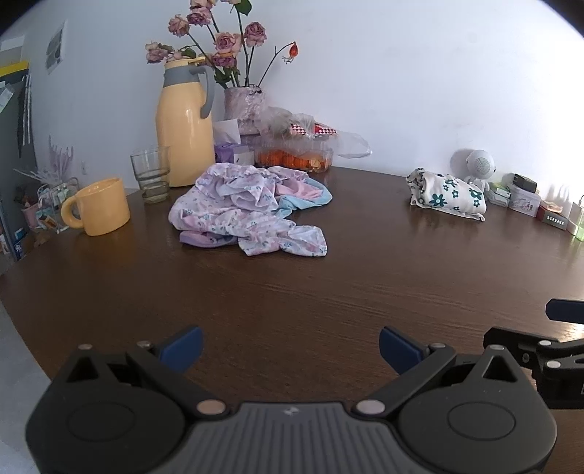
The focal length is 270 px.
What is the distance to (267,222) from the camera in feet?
1.16

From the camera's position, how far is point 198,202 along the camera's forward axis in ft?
1.30

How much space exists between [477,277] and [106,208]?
0.56 metres

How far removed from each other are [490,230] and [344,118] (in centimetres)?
50.0

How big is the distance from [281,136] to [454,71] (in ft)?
1.71

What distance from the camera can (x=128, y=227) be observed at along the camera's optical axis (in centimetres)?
40.2

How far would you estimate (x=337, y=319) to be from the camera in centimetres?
23.3

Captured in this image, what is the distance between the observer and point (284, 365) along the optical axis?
19.1cm

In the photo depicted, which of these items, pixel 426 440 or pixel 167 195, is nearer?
pixel 426 440

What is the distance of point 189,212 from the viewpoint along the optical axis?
1.104 ft

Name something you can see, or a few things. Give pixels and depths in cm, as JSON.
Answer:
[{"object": "crumpled clothes", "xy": [248, 212], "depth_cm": 39.3}]

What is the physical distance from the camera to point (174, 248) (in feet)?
1.10

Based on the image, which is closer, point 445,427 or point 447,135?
point 445,427

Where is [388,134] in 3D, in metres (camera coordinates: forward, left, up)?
(0.665, -0.271, 0.361)

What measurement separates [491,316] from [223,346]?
0.27m

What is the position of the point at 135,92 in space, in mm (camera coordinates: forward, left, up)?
(918, 727, 792)

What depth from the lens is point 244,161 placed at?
69.1cm
